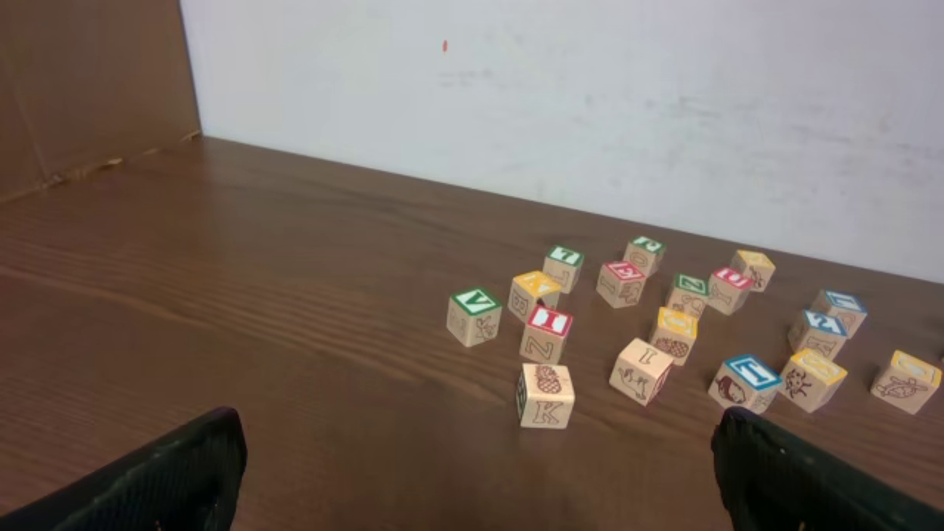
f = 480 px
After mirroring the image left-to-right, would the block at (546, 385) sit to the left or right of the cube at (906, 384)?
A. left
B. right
B.
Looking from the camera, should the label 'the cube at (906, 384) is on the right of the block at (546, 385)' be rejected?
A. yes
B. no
B.
